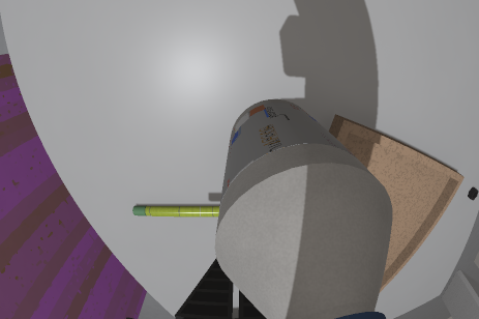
What's the distance from my viewpoint to the nut?
1. 0.032 meters 2. 0.103 meters 3. 0.057 meters 4. 0.187 meters
4.

What's the distance from my viewpoint to the bottle?
1. 0.054 meters 2. 0.096 meters
1.

What's the distance from my viewpoint to the pen?
1. 0.341 meters 2. 0.118 meters 3. 0.201 meters
3.

What's the distance from my viewpoint to the spot at pixel 449,139?
1. 0.102 meters 2. 0.168 meters
2.

What's the distance from my viewpoint to the spot at pixel 105,97?
1. 0.547 meters 2. 0.300 meters 3. 0.164 meters
3.

What's the distance from my viewpoint to the spot at pixel 181,162?
1. 0.115 meters 2. 0.043 meters 3. 0.070 meters 4. 0.189 meters
4.

